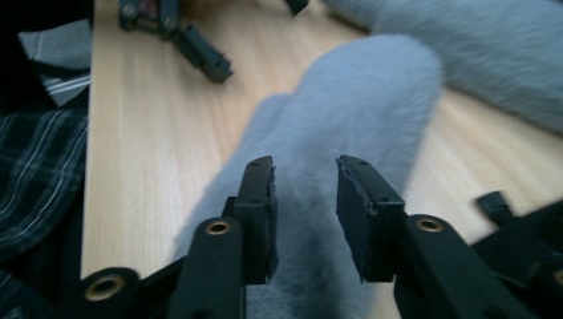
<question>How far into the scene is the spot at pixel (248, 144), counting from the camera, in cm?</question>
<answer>16.5 cm</answer>
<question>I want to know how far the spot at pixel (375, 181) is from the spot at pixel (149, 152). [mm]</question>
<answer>146 mm</answer>
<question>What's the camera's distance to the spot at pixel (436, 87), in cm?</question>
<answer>16.2 cm</answer>
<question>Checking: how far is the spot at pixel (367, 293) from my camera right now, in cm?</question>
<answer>10.2 cm</answer>
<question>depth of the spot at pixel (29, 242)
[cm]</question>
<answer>20.4 cm</answer>
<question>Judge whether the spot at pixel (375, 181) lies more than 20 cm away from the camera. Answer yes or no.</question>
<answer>no</answer>
